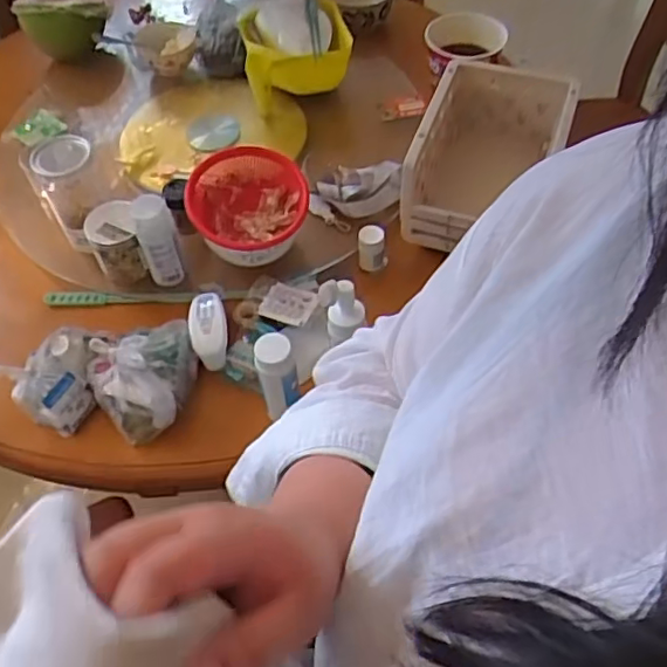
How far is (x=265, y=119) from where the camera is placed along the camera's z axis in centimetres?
122.4

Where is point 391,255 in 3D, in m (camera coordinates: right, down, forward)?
(0.087, -0.117, 1.026)

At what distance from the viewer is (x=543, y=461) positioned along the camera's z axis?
0.944ft

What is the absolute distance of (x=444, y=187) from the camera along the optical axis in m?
1.05

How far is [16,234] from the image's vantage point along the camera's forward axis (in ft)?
3.58

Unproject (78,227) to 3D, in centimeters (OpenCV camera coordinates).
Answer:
(-38.6, -16.1, 103.6)

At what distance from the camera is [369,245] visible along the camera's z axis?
3.238 feet

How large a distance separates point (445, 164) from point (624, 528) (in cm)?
85.8

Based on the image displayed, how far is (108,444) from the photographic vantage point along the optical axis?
886mm

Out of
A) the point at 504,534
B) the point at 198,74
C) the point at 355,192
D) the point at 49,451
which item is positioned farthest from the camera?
the point at 198,74

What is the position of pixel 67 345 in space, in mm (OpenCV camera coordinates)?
(-341, 16, 873)

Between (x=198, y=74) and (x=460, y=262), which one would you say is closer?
(x=460, y=262)

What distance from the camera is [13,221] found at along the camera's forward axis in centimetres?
110.5

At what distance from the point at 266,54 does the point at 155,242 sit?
1.365 ft

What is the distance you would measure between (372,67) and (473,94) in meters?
0.35

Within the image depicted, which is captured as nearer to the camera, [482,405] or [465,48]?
[482,405]

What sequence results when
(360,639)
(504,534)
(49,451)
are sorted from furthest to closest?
1. (49,451)
2. (360,639)
3. (504,534)

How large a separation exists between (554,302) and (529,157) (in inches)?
31.65

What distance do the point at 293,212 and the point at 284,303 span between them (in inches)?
5.19

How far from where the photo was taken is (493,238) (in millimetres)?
356

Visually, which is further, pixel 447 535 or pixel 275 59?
pixel 275 59

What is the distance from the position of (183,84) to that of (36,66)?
32.7cm

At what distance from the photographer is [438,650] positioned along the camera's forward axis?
11.15 inches
